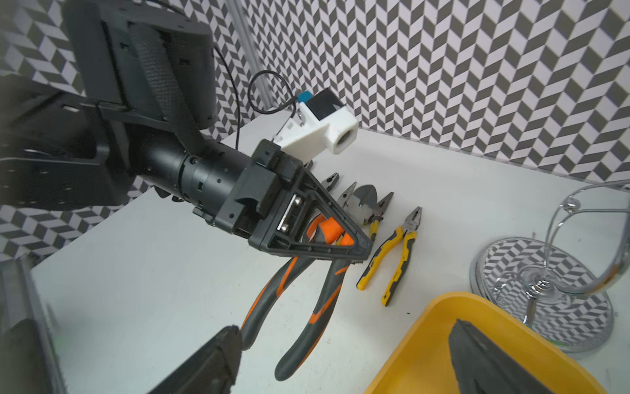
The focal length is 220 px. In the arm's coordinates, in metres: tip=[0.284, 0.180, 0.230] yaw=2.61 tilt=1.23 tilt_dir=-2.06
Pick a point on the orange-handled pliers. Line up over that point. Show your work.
Orange-handled pliers: pixel (324, 300)
Going straight down, the gripper lands at: (354, 393)
Gap right in the image ≈ -0.012 m
Gap up in the image ≈ 0.037 m
Image right, in the arm's axes = (cos(yaw), sin(yaw)) = (cos(2.61), sin(2.61)) = (-0.862, 0.507)
Image up, in the arm's axes = (-sin(yaw), cos(yaw)) = (-0.507, -0.862)
Move = gap right × image right + gap up × image up = -0.012 × (-0.862, 0.507) + 0.037 × (-0.507, -0.862) = (-0.008, -0.038) m
Goal = tip + move = (0.284, 0.180) + (-0.008, -0.038) = (0.276, 0.142) m
Length of the move = √((-0.008)² + (-0.038)²) = 0.039 m
Lined up before the move (within 0.02 m)? 0.039 ≥ 0.02, so no
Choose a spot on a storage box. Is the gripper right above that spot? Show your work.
Storage box: pixel (415, 341)
Going straight down, the gripper lands at: (354, 393)
Gap right in the image ≈ 0.073 m
Gap up in the image ≈ 0.040 m
Image right, in the arm's axes = (cos(yaw), sin(yaw)) = (cos(2.61), sin(2.61)) = (-0.862, 0.507)
Image up, in the arm's axes = (-sin(yaw), cos(yaw)) = (-0.507, -0.862)
Move = gap right × image right + gap up × image up = 0.073 × (-0.862, 0.507) + 0.040 × (-0.507, -0.862) = (-0.083, 0.003) m
Goal = tip + move = (0.284, 0.180) + (-0.083, 0.003) = (0.201, 0.183) m
Length of the move = √((-0.083)² + 0.003²) = 0.083 m
Lined up (within 0.02 m)? 0.083 ≥ 0.02, so no
